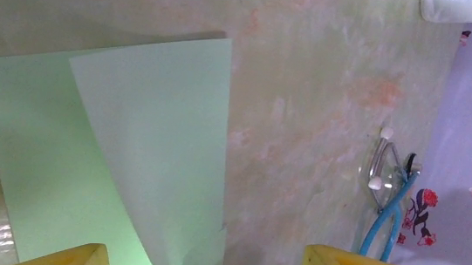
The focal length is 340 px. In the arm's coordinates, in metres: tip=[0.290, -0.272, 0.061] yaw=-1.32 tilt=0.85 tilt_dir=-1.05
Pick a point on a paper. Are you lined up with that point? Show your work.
Paper: pixel (64, 202)
Spot straight below the gripper: (109, 186)
Gap right in the image ≈ -0.018 m
Gap up in the image ≈ -0.001 m
Image right, in the arm's axes = (cos(yaw), sin(yaw)) = (cos(-1.32), sin(-1.32)) = (0.248, -0.969)
Image up, in the arm's axes = (-sin(yaw), cos(yaw)) = (0.969, 0.248)
Move = gap right × image right + gap up × image up = -0.018 × (0.248, -0.969) + (-0.001) × (0.969, 0.248) = (-0.005, 0.017) m
Goal = tip + move = (0.290, -0.272) + (-0.005, 0.017) = (0.285, -0.255) m
Length of the move = √((-0.005)² + 0.017²) = 0.018 m
Lined up (within 0.02 m)? 0.018 < 0.02, so yes
